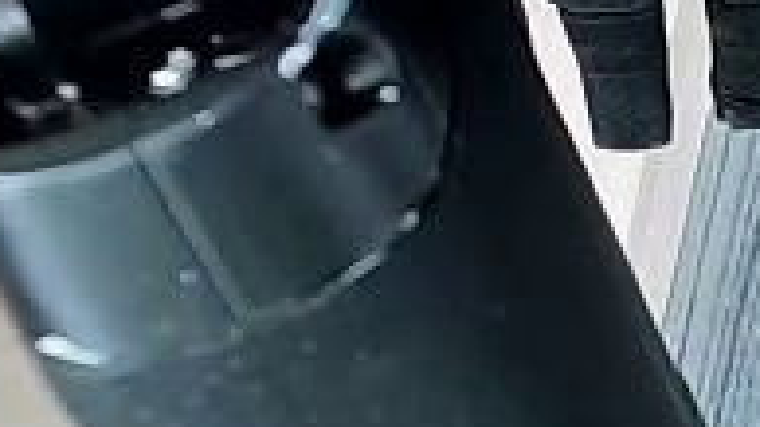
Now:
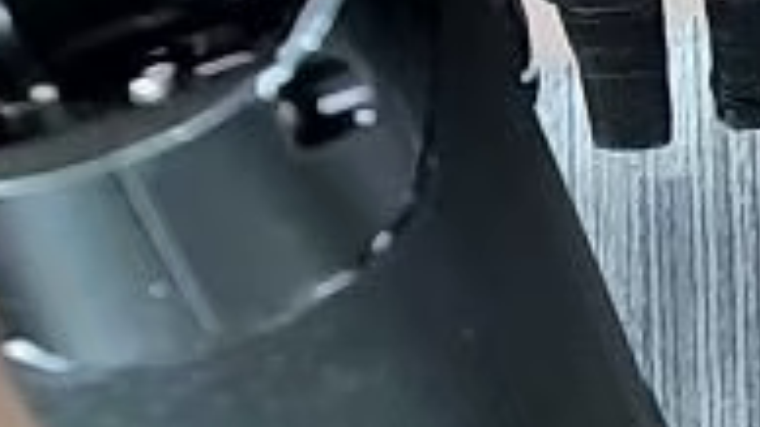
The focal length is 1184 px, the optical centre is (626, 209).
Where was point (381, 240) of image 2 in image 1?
moved
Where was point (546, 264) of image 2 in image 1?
on the gripper
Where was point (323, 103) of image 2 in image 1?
moved
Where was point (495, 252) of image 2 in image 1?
on the gripper
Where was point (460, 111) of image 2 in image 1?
on the gripper
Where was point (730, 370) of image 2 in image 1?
out of view
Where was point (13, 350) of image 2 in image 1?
on the gripper
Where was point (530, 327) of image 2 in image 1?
on the gripper
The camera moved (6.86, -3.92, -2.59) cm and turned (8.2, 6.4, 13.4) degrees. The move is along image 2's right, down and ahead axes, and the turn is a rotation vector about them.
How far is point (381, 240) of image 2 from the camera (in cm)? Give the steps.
Same point in image 1: it moved, so can't triangulate
Depth ≈ 6.7 cm
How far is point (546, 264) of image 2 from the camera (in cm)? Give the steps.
Same point in image 1: it moves with the camera, so can't triangulate
Depth ≈ 7.9 cm
